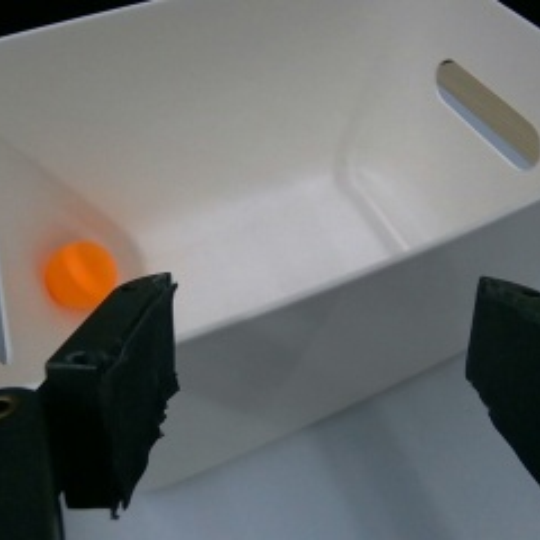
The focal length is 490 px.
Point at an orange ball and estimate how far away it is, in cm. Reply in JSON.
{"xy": [79, 273], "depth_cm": 26.3}
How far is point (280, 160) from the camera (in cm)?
34.4
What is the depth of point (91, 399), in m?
0.068
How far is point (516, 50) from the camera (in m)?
0.227
